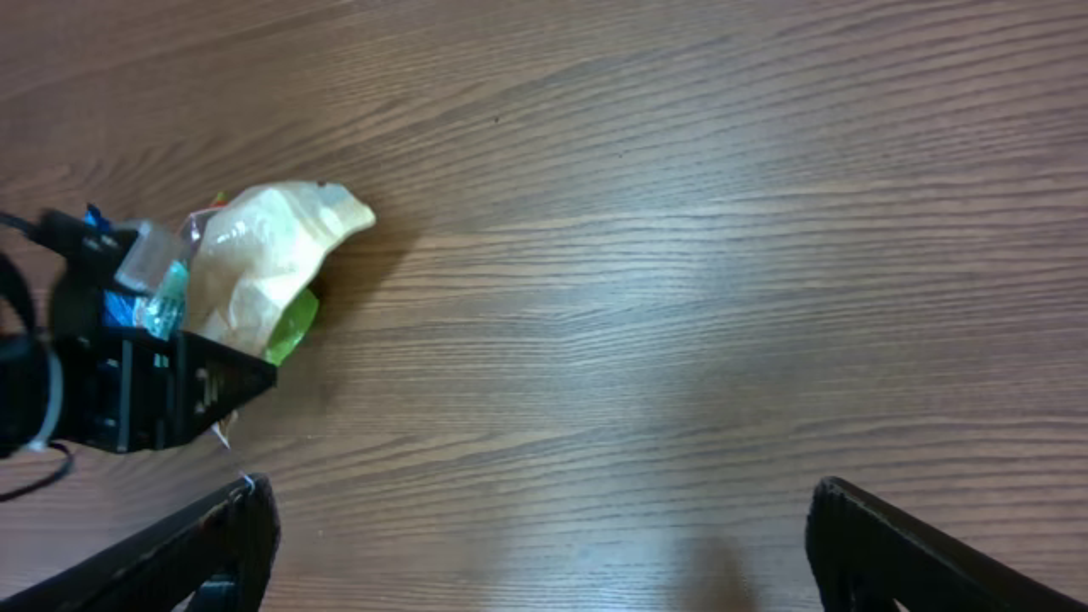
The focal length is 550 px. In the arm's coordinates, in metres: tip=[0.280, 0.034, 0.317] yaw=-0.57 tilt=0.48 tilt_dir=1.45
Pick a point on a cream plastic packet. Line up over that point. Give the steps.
Cream plastic packet: at (274, 235)
Where the gripper would land: (637, 350)
Offset right in the image ~ -0.244 m
Offset up in the image ~ 0.081 m
Image right, in the arm's axes = (cos(yaw), sin(yaw)) = (cos(-0.57), sin(-0.57)) = (0.842, -0.540)
Image up, in the arm's axes = (-sin(yaw), cos(yaw)) = (0.540, 0.842)
Move = offset right * image right + offset up * image up = -0.244 * (0.842, -0.540) + 0.081 * (0.540, 0.842) = (-0.162, 0.200) m
New position = tip + move = (0.280, 0.034) + (-0.162, 0.200) = (0.118, 0.234) m
Distance to move = sqrt((-0.162)**2 + 0.200**2) = 0.257 m
Lined up before moving (within 0.02 m)? 0.257 >= 0.02, so no
